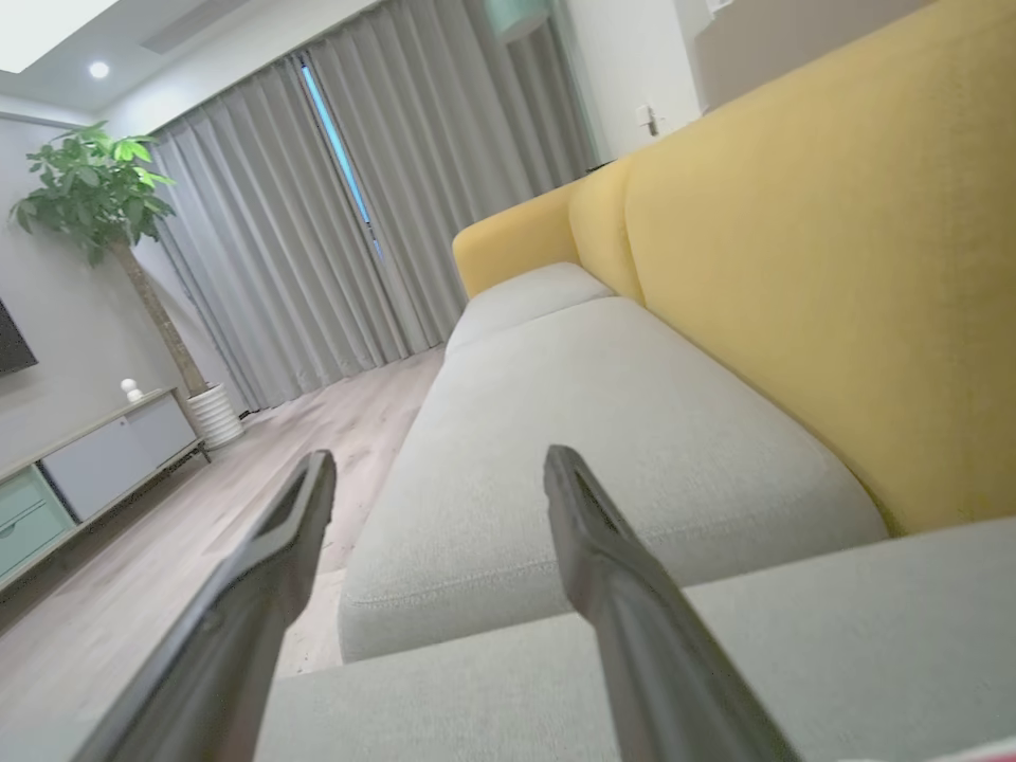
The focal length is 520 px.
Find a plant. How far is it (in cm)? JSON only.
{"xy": [95, 204], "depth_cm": 276.6}
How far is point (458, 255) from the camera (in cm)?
270.1
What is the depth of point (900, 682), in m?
0.243
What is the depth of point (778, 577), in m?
0.353
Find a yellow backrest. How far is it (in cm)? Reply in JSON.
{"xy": [867, 218], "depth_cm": 39.4}
